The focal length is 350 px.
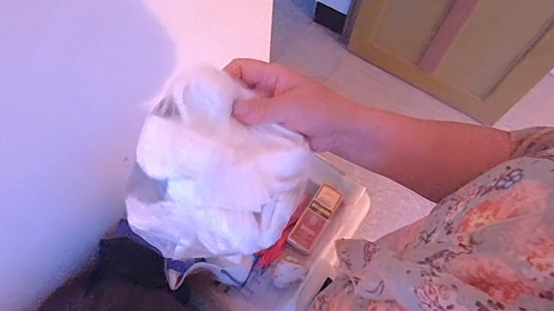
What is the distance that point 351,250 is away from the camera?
0.954 ft

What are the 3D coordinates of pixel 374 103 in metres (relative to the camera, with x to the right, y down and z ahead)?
(0.468, -0.252, 1.712)

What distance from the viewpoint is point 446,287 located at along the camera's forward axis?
0.181m

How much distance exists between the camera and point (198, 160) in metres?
0.260

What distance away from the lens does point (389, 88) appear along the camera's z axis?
1.695m

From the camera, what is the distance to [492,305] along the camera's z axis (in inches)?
6.48

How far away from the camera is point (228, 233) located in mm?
273

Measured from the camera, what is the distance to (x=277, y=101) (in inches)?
11.97

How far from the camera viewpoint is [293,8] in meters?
1.749

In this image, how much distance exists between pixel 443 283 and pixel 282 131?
16.9cm

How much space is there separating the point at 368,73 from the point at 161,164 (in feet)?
5.216

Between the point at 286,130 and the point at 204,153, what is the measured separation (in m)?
0.078

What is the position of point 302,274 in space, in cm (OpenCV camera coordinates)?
(6.0, 28.7, 85.4)

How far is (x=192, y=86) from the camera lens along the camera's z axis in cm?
26.7

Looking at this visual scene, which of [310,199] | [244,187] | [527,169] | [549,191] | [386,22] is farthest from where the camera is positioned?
[386,22]

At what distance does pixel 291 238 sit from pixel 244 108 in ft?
2.219

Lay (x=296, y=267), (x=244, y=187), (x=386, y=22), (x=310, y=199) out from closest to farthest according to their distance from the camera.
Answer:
(x=244, y=187), (x=296, y=267), (x=310, y=199), (x=386, y=22)

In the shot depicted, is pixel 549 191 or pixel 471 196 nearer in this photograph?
pixel 549 191

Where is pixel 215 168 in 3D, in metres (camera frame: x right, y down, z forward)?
(-0.046, 0.010, 0.265)

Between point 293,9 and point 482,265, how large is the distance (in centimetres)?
175.1

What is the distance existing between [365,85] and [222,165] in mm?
1542

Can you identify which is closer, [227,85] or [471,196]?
[471,196]
